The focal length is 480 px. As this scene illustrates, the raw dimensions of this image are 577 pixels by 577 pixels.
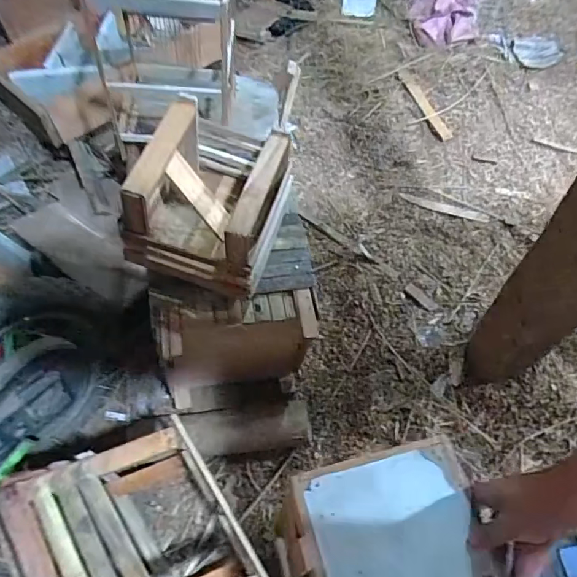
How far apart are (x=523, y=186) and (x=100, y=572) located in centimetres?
115.2

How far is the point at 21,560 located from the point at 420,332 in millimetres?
751

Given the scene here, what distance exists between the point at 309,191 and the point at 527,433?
717mm

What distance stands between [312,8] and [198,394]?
1.29 m

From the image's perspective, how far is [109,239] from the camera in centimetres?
106.2

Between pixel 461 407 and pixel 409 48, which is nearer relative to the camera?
pixel 461 407

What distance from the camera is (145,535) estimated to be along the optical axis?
826 mm

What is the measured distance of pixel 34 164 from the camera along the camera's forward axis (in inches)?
50.43

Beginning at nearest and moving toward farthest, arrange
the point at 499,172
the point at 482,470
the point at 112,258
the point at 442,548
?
1. the point at 442,548
2. the point at 482,470
3. the point at 112,258
4. the point at 499,172

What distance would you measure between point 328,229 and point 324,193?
0.384 feet

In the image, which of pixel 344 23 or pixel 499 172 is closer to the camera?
pixel 499 172

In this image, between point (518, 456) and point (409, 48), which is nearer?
point (518, 456)

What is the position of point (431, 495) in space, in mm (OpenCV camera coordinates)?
(159, 230, 539)

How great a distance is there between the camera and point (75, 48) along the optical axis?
4.116 ft

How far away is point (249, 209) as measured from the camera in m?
0.63

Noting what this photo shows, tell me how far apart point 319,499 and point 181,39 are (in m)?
1.08

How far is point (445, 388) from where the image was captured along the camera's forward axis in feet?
2.98

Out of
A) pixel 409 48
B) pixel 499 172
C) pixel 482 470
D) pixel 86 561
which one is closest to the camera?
pixel 86 561

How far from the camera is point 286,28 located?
149.1 centimetres

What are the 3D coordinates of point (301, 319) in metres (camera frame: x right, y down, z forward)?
(0.020, 0.048, 0.757)

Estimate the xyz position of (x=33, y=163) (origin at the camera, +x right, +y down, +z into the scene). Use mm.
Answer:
(-675, -330, 1281)

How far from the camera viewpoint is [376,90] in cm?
135.5

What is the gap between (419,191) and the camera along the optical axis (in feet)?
3.89
